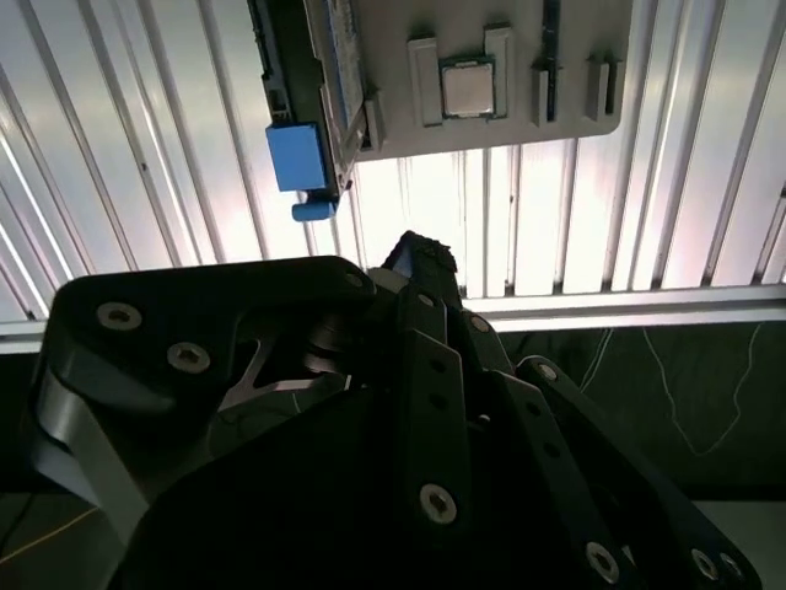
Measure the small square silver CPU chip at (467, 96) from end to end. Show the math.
Real size ≈ 3.3 cm
Endpoints: (467, 63), (467, 117)
Apparent size = 117 - 63 = 54 px
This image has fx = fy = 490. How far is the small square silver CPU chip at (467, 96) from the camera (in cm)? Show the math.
Distance from the camera = focal length * real size / apparent size = 490 * 3.3 / 54 = 29.9 cm
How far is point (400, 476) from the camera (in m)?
0.065
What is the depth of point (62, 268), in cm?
42.3
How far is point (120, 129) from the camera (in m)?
0.356
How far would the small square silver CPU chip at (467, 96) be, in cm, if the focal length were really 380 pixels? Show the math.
Distance from the camera = focal length * real size / apparent size = 380 * 3.3 / 54 = 23.2 cm
